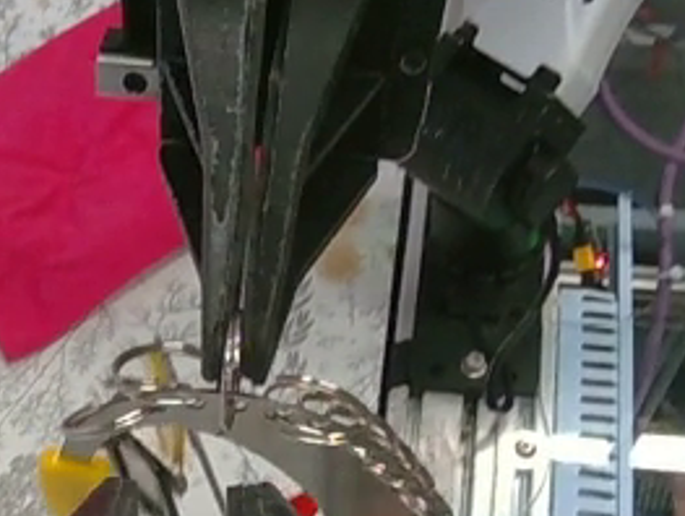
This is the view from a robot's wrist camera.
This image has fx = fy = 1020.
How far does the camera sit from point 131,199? Roughly 0.635 meters.
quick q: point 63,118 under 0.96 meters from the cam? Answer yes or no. Yes.
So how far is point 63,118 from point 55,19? Roughly 0.126 meters.
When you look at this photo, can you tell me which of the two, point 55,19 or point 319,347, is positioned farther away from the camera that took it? Point 55,19.
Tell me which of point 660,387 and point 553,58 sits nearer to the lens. Point 553,58.
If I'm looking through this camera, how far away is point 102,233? Roughly 0.620 meters.
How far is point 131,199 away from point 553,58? Roughly 0.274 meters.
